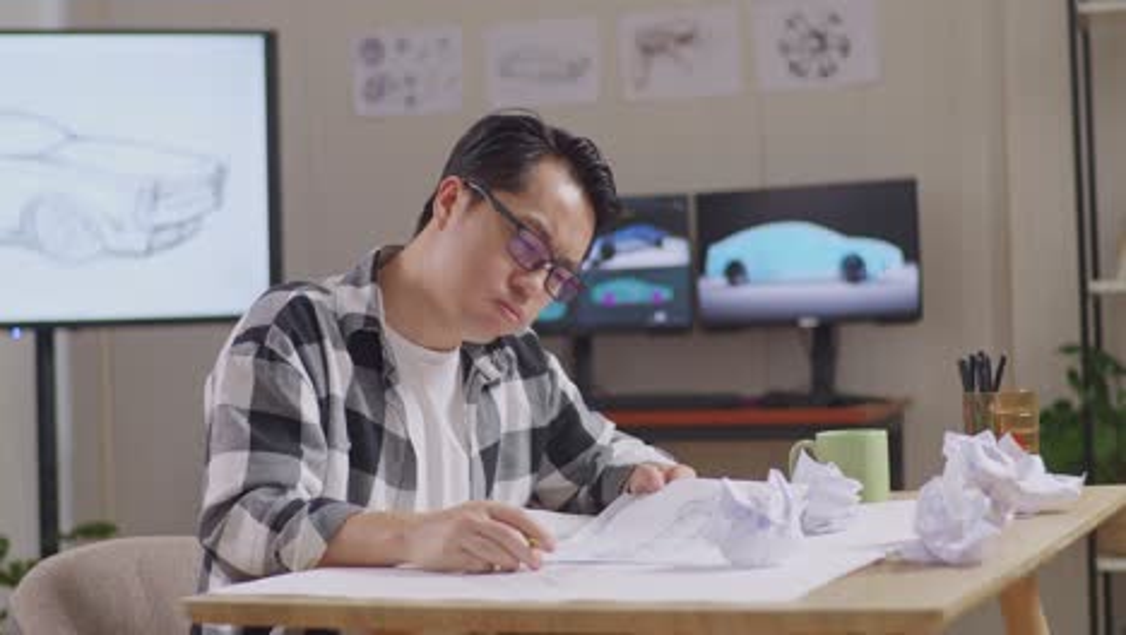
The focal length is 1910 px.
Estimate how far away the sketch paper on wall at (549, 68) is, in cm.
513.3
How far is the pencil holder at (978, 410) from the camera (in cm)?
224.3
